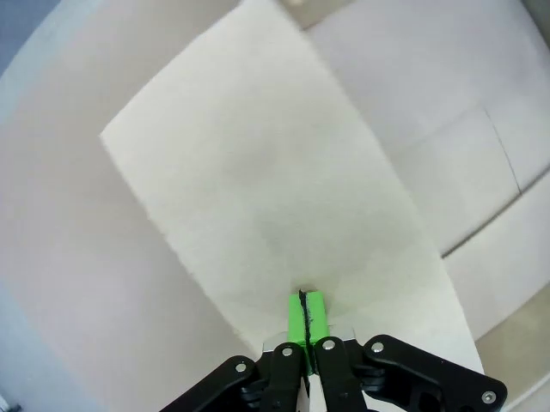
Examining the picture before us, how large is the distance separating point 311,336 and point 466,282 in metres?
0.218

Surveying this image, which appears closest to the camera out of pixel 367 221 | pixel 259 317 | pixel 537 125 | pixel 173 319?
pixel 367 221

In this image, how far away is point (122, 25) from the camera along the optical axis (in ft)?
0.733

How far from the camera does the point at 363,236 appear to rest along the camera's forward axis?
0.137 m

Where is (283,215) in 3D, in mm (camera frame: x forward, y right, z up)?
(140, 4, -3)

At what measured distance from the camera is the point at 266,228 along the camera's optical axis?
143 mm

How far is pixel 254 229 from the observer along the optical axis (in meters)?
0.144

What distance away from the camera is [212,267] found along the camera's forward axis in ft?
0.502

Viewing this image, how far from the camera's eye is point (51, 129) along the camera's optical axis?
0.256 meters

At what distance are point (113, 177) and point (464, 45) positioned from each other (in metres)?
0.330

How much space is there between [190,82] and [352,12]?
0.157 m

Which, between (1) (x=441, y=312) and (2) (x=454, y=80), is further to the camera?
(2) (x=454, y=80)

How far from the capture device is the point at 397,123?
0.732 feet

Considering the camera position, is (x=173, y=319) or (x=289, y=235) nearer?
(x=289, y=235)

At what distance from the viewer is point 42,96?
0.248 meters

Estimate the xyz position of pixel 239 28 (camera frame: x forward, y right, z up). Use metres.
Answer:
(0.122, -0.015, 0.080)

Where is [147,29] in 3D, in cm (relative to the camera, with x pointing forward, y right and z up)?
(22.3, -10.9, 15.6)

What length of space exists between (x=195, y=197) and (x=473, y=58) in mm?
243

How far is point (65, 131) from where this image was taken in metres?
0.255

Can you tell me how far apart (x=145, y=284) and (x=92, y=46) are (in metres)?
0.238

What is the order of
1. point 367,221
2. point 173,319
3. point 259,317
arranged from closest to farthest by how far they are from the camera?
point 367,221
point 259,317
point 173,319

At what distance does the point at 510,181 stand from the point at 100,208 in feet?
1.257

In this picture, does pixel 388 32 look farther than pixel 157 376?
No
